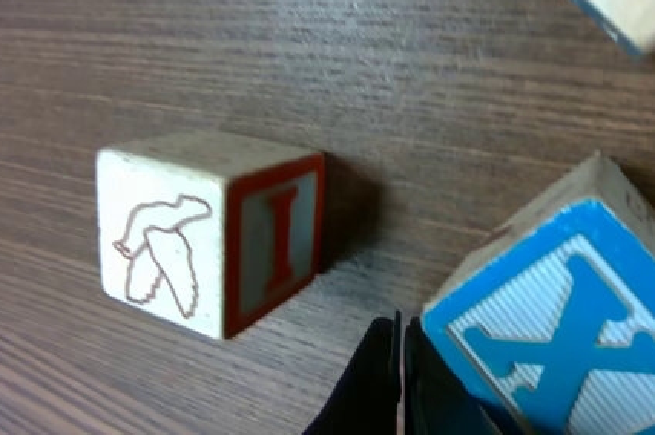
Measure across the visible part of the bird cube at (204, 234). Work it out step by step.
Real span ~ 4.0 cm
Edges: (100, 234), (318, 234)
Apparent span = 318 - 100 = 218 px
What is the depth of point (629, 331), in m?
0.056
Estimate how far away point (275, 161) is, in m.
0.090
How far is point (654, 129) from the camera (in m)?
0.079
